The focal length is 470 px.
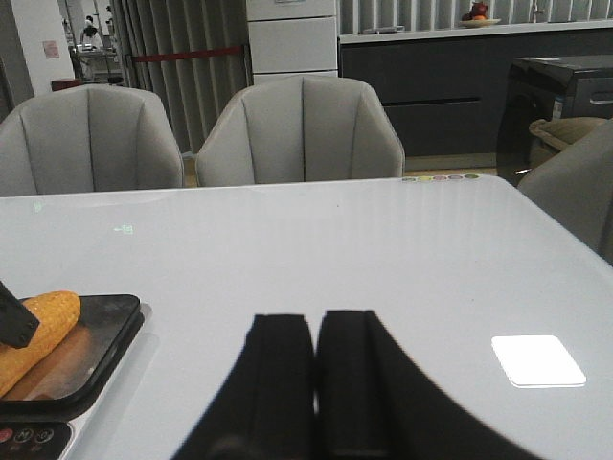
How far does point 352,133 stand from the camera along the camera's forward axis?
1.115 m

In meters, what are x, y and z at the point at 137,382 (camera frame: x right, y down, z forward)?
(-0.140, 0.138, 0.400)

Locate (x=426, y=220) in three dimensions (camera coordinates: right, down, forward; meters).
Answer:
(0.180, 0.003, 0.692)

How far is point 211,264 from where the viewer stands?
23.66 inches

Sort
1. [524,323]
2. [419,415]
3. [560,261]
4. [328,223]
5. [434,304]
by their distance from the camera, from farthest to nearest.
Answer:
[328,223], [560,261], [434,304], [524,323], [419,415]

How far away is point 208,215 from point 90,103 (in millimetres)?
621

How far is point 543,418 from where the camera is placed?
1.132 feet

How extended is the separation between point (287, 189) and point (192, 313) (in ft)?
1.357

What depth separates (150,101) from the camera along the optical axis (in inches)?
45.52

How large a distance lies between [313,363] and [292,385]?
0.011m

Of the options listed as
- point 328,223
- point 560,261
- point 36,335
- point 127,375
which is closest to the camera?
point 36,335

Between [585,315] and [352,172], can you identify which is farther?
[352,172]

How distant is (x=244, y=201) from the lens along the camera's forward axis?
81.7 centimetres

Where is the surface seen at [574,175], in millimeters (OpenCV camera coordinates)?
(415, -66, 730)

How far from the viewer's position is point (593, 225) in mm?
744

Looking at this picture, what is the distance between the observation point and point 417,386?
0.270ft

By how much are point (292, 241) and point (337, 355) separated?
0.555 meters

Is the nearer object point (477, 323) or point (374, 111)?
point (477, 323)

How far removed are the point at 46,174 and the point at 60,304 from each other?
0.893 m

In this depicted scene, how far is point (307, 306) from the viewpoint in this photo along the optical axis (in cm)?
49.8

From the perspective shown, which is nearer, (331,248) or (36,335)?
(36,335)

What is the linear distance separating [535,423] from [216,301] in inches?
12.56

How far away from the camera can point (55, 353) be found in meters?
0.381
